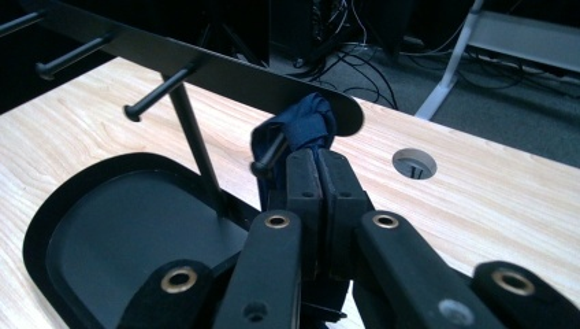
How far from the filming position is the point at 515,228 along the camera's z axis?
0.28 metres

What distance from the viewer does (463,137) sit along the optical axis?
0.37 meters

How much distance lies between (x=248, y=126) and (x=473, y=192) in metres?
0.28

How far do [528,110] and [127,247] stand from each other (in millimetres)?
1767

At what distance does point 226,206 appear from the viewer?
11.66 inches

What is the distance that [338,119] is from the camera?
11.2 cm

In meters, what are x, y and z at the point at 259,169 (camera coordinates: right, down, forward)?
(-0.009, 0.001, 0.092)

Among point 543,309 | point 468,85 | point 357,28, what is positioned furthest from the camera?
point 357,28

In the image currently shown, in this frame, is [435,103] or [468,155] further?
[435,103]

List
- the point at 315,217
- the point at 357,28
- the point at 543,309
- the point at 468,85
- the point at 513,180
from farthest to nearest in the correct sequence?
the point at 357,28, the point at 468,85, the point at 513,180, the point at 315,217, the point at 543,309

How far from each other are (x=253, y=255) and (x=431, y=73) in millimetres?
1858

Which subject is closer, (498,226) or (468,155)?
(498,226)

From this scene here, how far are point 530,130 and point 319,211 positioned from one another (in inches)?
64.92

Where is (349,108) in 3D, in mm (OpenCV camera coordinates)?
(21, -20, 103)

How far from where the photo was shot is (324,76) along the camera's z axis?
5.506 feet

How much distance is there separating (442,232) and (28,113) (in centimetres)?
58.2

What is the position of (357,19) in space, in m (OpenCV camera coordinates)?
(0.411, -0.867, 1.764)

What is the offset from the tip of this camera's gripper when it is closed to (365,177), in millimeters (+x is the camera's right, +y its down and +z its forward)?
(77, 5, 221)

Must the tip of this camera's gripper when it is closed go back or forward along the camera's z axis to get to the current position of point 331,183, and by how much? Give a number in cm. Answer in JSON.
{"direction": "back", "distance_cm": 2.6}

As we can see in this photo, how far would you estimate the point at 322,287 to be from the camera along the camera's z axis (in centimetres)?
9.3

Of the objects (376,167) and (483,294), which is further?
(376,167)

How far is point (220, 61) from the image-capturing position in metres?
0.14

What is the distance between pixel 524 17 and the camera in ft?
4.05

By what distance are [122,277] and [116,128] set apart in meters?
0.23

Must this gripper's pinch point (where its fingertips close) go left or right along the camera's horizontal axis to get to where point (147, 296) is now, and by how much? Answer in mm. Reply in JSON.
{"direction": "left", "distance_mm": 35}

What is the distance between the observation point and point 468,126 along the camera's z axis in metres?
1.35

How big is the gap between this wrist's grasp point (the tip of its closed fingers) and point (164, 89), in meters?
0.09
